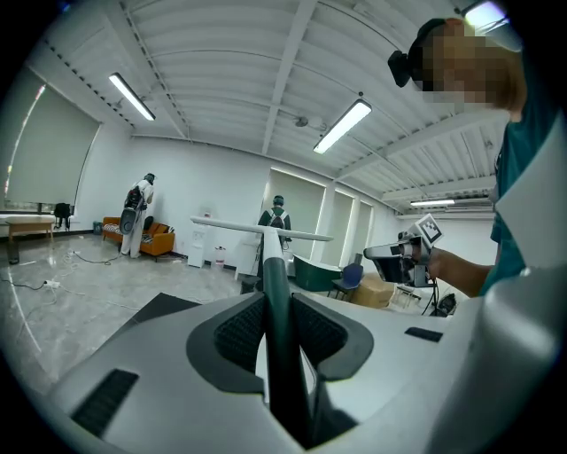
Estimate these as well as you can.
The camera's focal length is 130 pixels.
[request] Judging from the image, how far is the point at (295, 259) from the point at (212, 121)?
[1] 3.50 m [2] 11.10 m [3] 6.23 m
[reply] 1
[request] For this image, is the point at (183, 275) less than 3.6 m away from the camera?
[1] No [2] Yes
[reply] 2
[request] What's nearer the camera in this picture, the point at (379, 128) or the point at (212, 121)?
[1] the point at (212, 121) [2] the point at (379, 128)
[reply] 2
